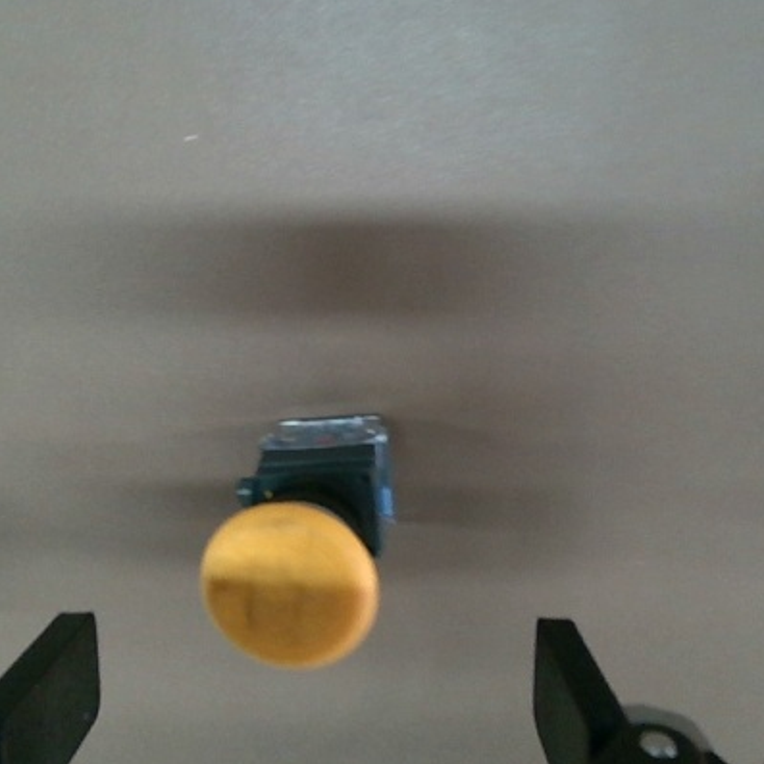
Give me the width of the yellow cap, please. 3.8 cm
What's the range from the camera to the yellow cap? 15.8 cm
